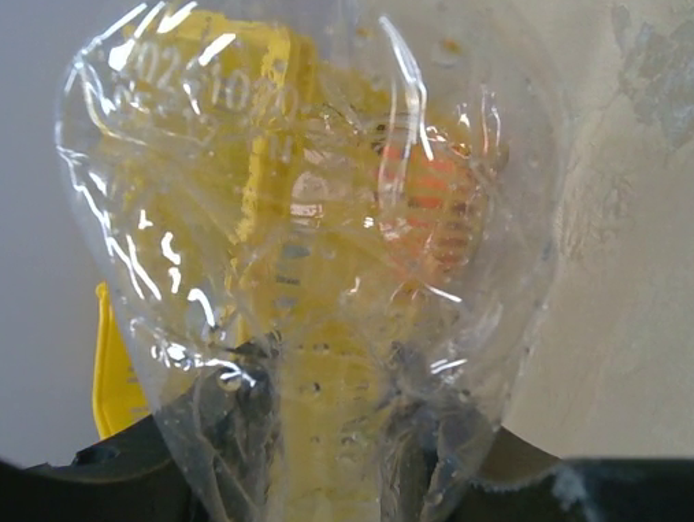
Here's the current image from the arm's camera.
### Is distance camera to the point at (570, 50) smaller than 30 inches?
Yes

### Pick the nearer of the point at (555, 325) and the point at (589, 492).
The point at (589, 492)

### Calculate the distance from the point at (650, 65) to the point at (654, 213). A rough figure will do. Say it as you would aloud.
Four inches

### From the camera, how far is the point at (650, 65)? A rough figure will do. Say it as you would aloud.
Fourteen inches

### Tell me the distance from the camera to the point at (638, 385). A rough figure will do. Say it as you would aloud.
Fourteen inches

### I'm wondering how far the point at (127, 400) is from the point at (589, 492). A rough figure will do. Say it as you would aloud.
Twenty-six inches

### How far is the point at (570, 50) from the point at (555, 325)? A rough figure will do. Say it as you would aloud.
Eight inches

